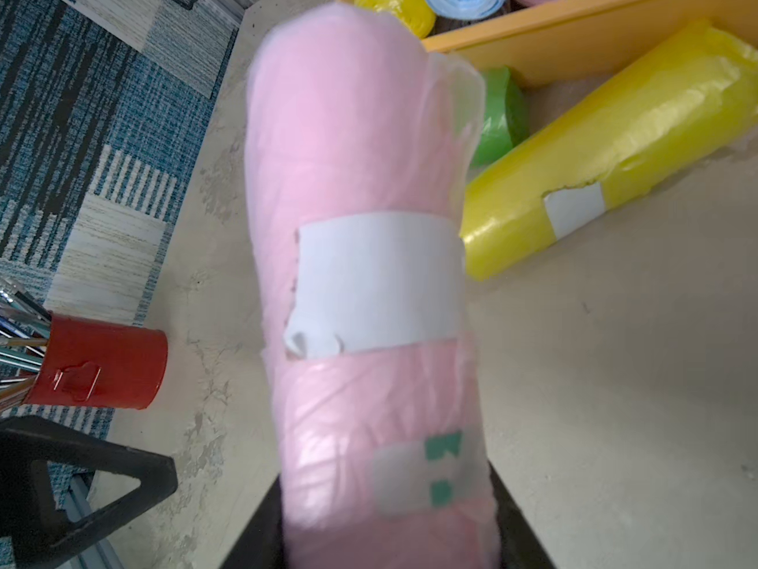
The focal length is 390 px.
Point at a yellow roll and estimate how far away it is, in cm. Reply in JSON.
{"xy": [689, 98], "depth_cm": 15.7}
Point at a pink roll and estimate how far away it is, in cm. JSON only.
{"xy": [366, 112], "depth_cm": 7.5}
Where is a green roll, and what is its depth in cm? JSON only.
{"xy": [504, 114], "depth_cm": 21.8}
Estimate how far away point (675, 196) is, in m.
0.187
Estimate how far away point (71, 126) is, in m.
0.529
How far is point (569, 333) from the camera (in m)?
0.201
